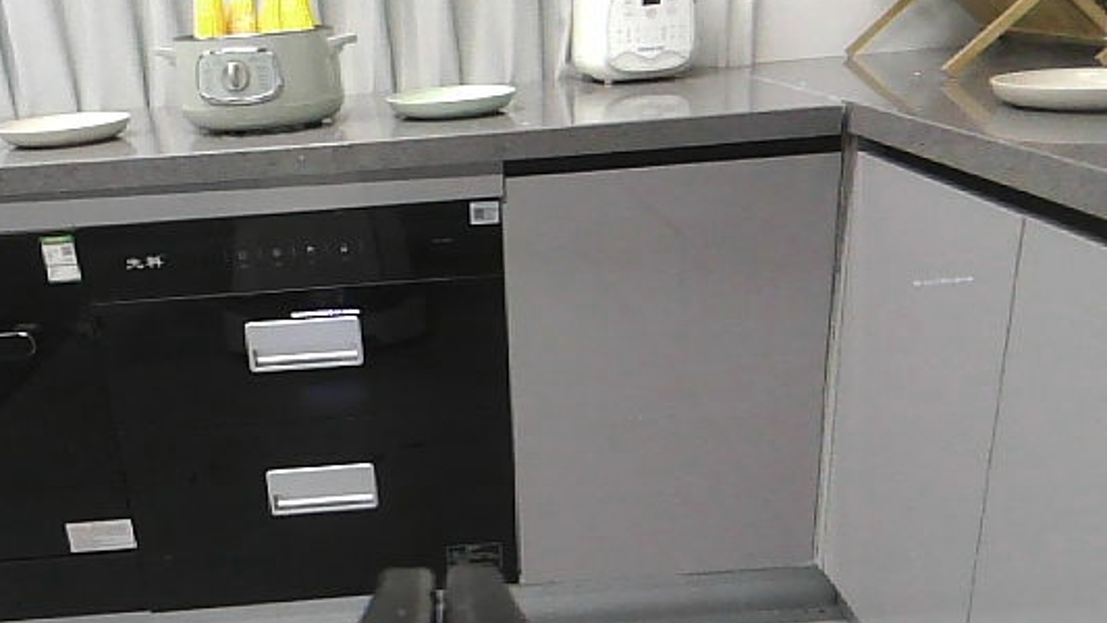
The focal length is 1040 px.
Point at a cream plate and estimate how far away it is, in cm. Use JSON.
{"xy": [1076, 88], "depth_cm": 111.2}
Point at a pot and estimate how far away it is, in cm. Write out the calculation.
Location: (264, 77)
Edge pixels: (176, 86), (339, 74)
Apparent span = √((339 - 176)² + (86 - 74)²) = 163 px
True span ≈ 23.4 cm
Depth = focal length × true span / apparent span = 1040 × 23.4 / 163 = 149.3 cm
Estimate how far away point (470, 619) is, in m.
0.102
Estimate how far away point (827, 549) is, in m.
1.600
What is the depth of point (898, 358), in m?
1.287
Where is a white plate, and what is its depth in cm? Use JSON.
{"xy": [79, 127], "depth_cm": 149.0}
